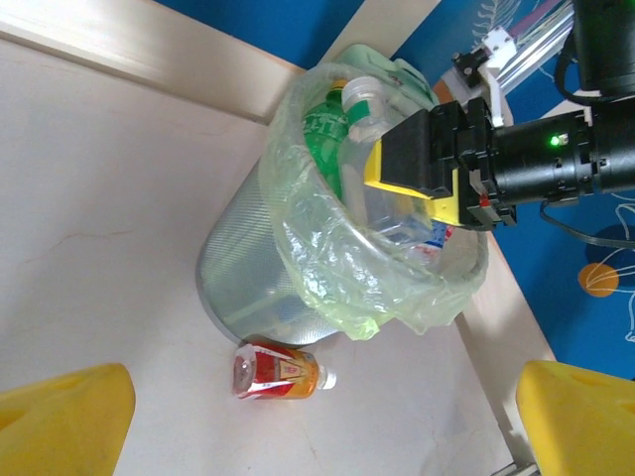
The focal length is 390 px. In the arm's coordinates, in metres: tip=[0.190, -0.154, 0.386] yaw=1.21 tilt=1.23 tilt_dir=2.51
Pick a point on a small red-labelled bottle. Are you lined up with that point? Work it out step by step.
Small red-labelled bottle: pixel (278, 372)
Where the gripper would land if lowered vertically: below the image
Gap right in the image ≈ 0.165 m
Gap up in the image ≈ 0.134 m
Image right, in the arm's axes = (cos(yaw), sin(yaw)) = (cos(1.21), sin(1.21)) = (0.353, 0.936)
Image up, in the arm's axes = (-sin(yaw), cos(yaw)) = (-0.936, 0.353)
Move = gap right × image right + gap up × image up = 0.165 × (0.353, 0.936) + 0.134 × (-0.936, 0.353) = (-0.067, 0.202) m
Target = tip + move = (0.190, -0.154) + (-0.067, 0.202) = (0.123, 0.048) m
Distance to move = √((-0.067)² + 0.202²) = 0.213 m
Lined up (within 0.02 m)? 0.213 ≥ 0.02, so no
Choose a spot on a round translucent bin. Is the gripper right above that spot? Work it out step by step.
Round translucent bin: pixel (238, 278)
Where the gripper would land if lowered vertically: below the image
Gap right in the image ≈ 0.085 m
Gap up in the image ≈ 0.212 m
Image right, in the arm's axes = (cos(yaw), sin(yaw)) = (cos(1.21), sin(1.21)) = (0.353, 0.936)
Image up, in the arm's axes = (-sin(yaw), cos(yaw)) = (-0.936, 0.353)
Move = gap right × image right + gap up × image up = 0.085 × (0.353, 0.936) + 0.212 × (-0.936, 0.353) = (-0.168, 0.154) m
Target = tip + move = (0.190, -0.154) + (-0.168, 0.154) = (0.022, 0.000) m
Distance to move = √((-0.168)² + 0.154²) = 0.228 m
Lined up (within 0.02 m)? 0.228 ≥ 0.02, so no
